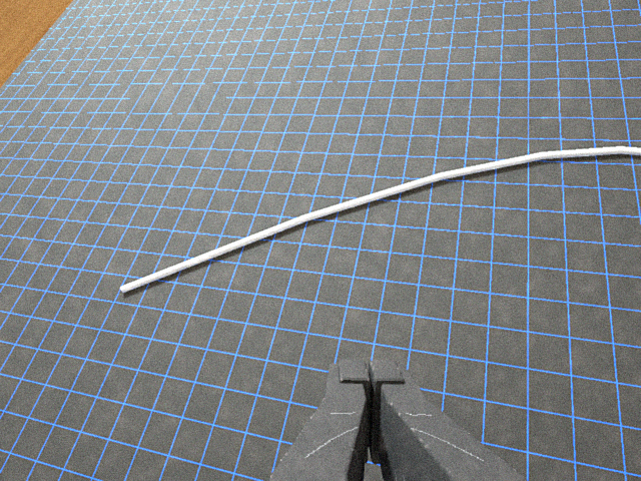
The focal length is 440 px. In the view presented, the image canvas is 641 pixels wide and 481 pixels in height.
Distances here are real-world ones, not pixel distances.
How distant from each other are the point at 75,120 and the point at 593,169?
0.313 m

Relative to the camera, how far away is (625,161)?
0.658 feet

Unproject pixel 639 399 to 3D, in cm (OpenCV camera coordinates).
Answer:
(10.9, 5.4, 15.1)

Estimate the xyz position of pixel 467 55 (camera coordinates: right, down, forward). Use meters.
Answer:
(0.085, -0.108, 0.258)

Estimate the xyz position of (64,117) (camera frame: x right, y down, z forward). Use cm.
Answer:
(-17.8, -8.5, 30.8)

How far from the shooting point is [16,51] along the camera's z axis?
1820 mm

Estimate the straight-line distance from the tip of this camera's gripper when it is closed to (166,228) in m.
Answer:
0.147

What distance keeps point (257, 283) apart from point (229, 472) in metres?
0.078

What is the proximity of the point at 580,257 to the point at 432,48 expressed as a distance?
15.5 centimetres

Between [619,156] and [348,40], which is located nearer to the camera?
[619,156]

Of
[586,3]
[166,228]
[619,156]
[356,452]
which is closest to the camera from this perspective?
[356,452]

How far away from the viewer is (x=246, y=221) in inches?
8.93

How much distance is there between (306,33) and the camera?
0.302 m

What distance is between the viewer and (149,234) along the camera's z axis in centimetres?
23.5

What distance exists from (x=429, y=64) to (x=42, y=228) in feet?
0.799

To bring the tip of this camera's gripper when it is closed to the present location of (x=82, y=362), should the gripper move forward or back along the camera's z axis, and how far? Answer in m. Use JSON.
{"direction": "forward", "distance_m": 0.065}

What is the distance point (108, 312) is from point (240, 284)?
0.067 m

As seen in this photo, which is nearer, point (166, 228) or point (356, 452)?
point (356, 452)

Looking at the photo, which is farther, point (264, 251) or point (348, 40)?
point (348, 40)

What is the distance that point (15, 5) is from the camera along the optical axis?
205.7cm

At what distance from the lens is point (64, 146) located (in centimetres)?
29.1

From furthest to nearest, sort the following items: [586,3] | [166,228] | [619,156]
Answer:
1. [586,3]
2. [166,228]
3. [619,156]

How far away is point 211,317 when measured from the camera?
202 mm

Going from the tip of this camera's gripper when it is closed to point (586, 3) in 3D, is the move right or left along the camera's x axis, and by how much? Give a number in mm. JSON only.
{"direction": "right", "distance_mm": 142}

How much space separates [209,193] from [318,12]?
16.3 cm

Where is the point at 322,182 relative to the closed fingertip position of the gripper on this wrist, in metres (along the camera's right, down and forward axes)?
(-0.013, -0.079, 0.092)

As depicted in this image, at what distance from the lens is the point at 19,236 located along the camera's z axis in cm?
25.5
